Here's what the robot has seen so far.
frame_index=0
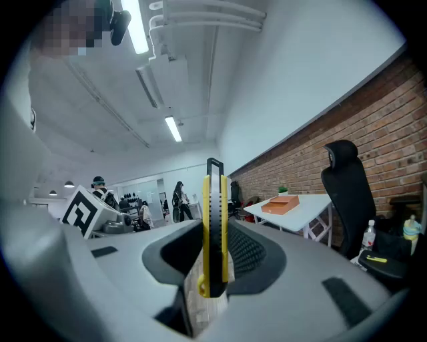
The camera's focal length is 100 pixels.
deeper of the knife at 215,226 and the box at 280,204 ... box
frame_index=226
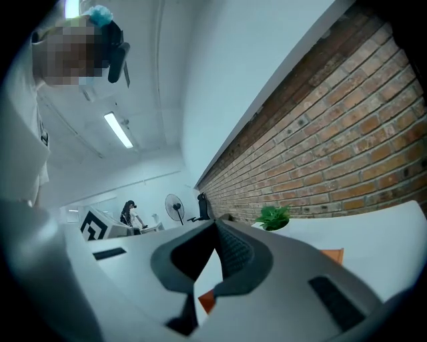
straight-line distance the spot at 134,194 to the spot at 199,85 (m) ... 3.3
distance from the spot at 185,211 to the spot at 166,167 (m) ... 1.6
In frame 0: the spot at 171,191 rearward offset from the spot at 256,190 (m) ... 1.6
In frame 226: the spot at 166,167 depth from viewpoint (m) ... 3.2
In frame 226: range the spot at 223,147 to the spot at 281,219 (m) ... 0.8
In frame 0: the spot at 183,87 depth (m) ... 1.4
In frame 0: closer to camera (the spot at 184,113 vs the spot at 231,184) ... spot at 184,113
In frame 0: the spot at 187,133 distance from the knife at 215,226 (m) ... 3.8
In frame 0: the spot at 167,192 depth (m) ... 3.7
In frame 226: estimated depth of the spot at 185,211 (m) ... 2.9
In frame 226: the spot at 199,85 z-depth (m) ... 1.0
